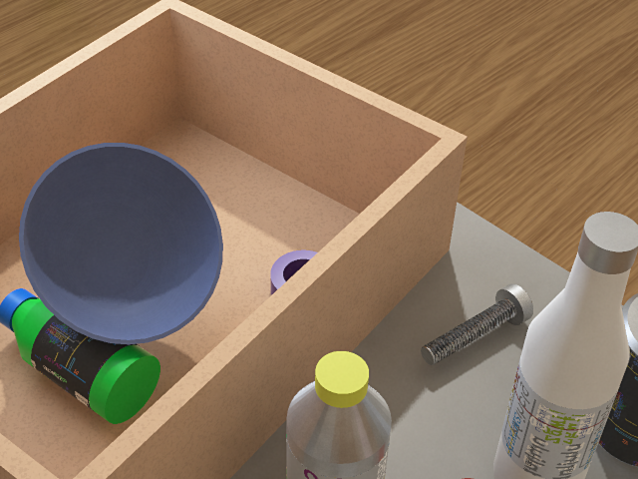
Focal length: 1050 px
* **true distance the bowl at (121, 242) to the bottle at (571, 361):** 339 mm
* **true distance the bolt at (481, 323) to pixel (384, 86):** 1570 mm
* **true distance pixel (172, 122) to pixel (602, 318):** 508 mm
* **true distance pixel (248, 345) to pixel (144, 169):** 185 mm
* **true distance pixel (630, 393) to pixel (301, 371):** 218 mm
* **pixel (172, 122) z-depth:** 967 mm
